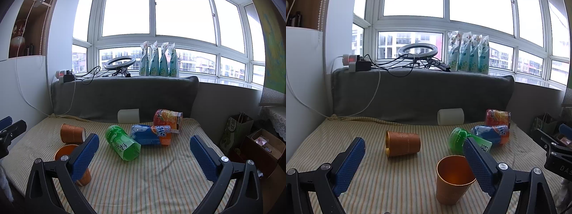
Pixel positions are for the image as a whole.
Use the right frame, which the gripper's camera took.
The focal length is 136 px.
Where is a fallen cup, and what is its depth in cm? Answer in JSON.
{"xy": [402, 143], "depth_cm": 32.4}
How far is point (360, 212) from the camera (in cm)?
17.3
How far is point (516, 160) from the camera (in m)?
0.290
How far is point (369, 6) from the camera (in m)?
1.020
